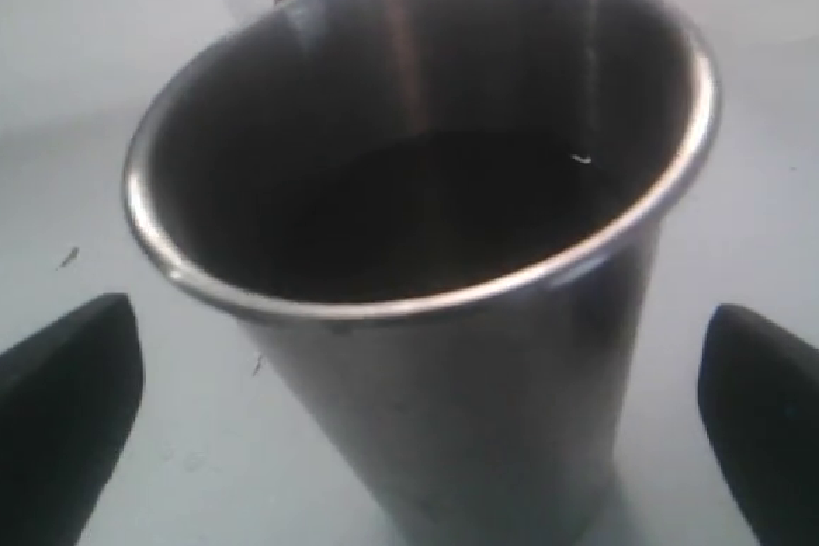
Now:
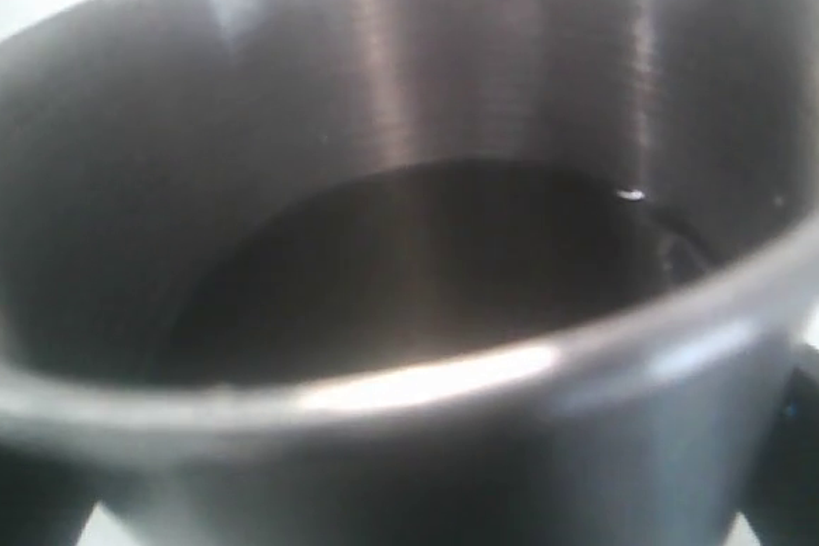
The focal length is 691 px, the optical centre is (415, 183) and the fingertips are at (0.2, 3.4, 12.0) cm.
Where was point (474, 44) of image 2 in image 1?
[478, 51]
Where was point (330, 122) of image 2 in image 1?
[373, 105]
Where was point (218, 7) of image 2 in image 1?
[297, 33]
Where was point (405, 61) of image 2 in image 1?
[428, 61]
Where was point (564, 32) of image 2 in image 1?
[536, 46]
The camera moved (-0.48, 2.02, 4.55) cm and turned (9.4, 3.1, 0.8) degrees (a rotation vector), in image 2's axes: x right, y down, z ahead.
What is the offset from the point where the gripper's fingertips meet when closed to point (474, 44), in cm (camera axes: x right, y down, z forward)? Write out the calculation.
In image 1: (478, 51)
Lens distortion: small
Without the rotation = (478, 51) rotated by (-9.4, -3.1, -0.8) degrees = (439, 166)
Shift in y = 166 − 44 = 122 px
Pixels from centre = 166 − 183 = -17 px
Depth = (focal length × move down − pixels from centre × move ahead) / shift = (691 × 2.02 − (-17) × 4.55) / 122 = (1395.82 − (-77.35)) / 122 = 1473.17 / 122 = 12.1 cm
Right of the camera = (x − centre x) × depth / focal length = (474 − 415) × 12.1 / 691 = 1.0 cm
Down from the camera = (y − centre y) × depth / focal length = (44 − 183) × 12.1 / 691 = -2.4 cm
From the fingertips = (right, down, depth) − fingertips = (1.0, -2.4, 12.1) − (0.2, 3.4, 12.0) = (0.8, -5.8, 0.1) cm
Between the fingers? no
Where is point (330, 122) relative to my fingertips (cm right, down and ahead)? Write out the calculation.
In image 1: (373, 105)
Lens distortion: small
Without the rotation = (373, 105) rotated by (-9.4, -3.1, -0.8) degrees = (335, 220)
Shift in y = 220 − 122 = 98 px
Pixels from centre = 220 − 183 = 37 px
Depth = (focal length × move down − pixels from centre × move ahead) / shift = (691 × 2.02 − 37 × 4.55) / 98 = (1395.82 − 168.35) / 98 = 1227.47 / 98 = 12.5 cm
Right of the camera = (x − centre x) × depth / focal length = (330 − 415) × 12.5 / 691 = -1.5 cm
Down from the camera = (y − centre y) × depth / focal length = (122 − 183) × 12.5 / 691 = -1.1 cm
From the fingertips = (right, down, depth) − fingertips = (-1.5, -1.1, 12.5) − (0.2, 3.4, 12.0) = (-1.7, -4.5, 0.5) cm
Between the fingers? no
